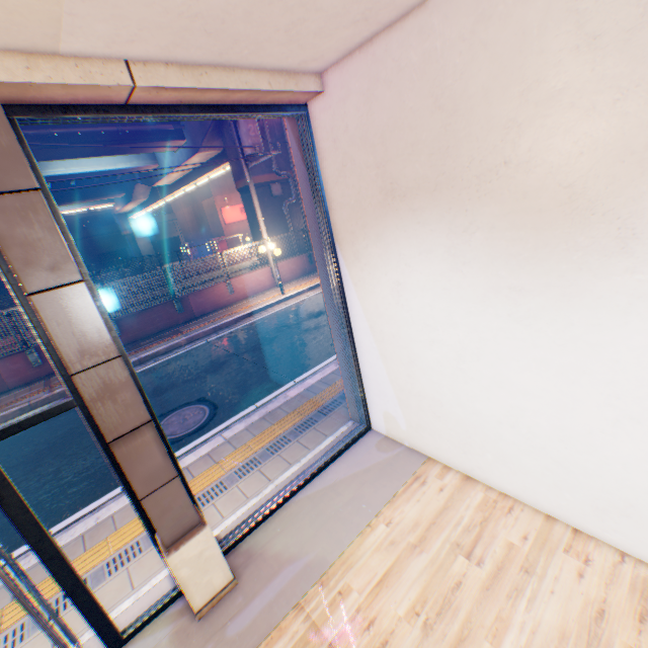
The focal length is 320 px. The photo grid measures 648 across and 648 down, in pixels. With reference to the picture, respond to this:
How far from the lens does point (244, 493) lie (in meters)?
4.22

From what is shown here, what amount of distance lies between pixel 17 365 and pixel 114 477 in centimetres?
751

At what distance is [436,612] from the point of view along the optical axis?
265cm

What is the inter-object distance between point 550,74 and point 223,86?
90.1 inches

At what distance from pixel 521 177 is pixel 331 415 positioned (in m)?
4.20

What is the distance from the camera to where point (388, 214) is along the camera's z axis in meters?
3.20

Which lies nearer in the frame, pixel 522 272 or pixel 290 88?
pixel 522 272

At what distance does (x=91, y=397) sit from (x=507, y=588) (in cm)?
359

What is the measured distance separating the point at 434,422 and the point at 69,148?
18.6 metres

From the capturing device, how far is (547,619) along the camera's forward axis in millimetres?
2463

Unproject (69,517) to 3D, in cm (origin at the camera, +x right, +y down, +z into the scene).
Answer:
(-376, 286, 479)

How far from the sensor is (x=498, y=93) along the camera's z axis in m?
2.18

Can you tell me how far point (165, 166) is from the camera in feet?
68.8

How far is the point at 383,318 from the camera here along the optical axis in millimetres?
3805

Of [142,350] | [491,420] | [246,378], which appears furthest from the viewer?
[142,350]

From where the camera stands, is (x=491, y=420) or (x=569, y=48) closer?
(x=569, y=48)

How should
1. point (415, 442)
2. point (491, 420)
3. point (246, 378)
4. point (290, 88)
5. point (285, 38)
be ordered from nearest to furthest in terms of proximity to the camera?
point (285, 38), point (290, 88), point (491, 420), point (415, 442), point (246, 378)

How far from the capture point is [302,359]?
26.5 feet

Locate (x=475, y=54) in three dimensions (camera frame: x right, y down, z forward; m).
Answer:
(1.03, -1.83, 2.20)

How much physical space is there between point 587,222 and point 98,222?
57268 mm

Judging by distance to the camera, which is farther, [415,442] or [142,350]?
[142,350]

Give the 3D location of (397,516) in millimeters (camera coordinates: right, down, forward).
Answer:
(789, 2074, 3484)

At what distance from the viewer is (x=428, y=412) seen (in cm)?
385
